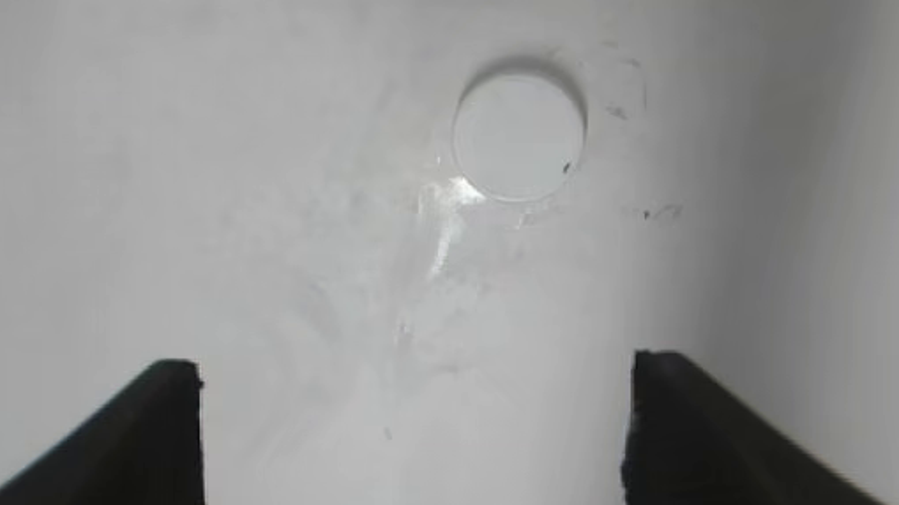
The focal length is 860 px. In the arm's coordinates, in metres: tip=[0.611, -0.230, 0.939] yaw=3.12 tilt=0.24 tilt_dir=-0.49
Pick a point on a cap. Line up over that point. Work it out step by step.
Cap: at (520, 138)
Going straight down, the gripper lands at: (512, 173)
Gap right in the picture ≈ 0.002 m
Gap up in the picture ≈ 0.010 m
Picture right, in the arm's axes = (cos(yaw), sin(yaw)) = (cos(3.12), sin(3.12)) = (-1.000, 0.022)
Picture up, in the arm's axes = (-sin(yaw), cos(yaw)) = (-0.022, -1.000)
Move = gap right * picture right + gap up * picture up = 0.002 * (-1.000, 0.022) + 0.010 * (-0.022, -1.000) = (-0.002, -0.010) m
Target = tip + move = (0.611, -0.230) + (-0.002, -0.010) = (0.609, -0.240) m
Length of the move = sqrt((-0.002)^2 + (-0.010)^2) = 0.010 m
Lined up before moving (within 0.02 m)? 0.010 < 0.02, so yes
